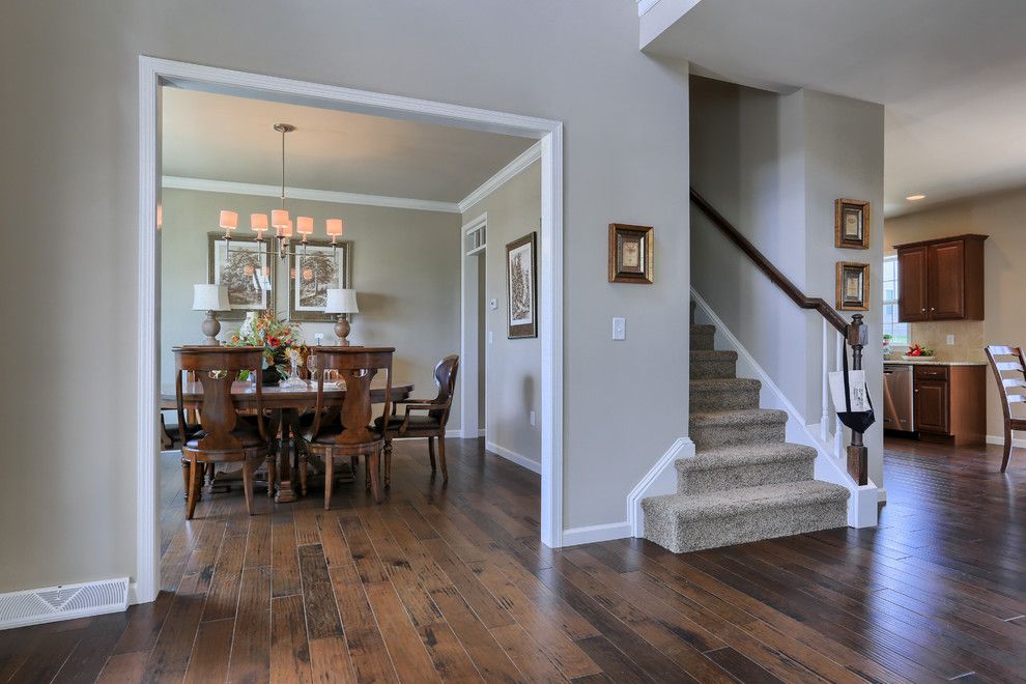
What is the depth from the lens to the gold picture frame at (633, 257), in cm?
324.8
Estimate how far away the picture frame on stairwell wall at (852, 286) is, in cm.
395.3
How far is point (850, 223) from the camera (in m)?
3.945
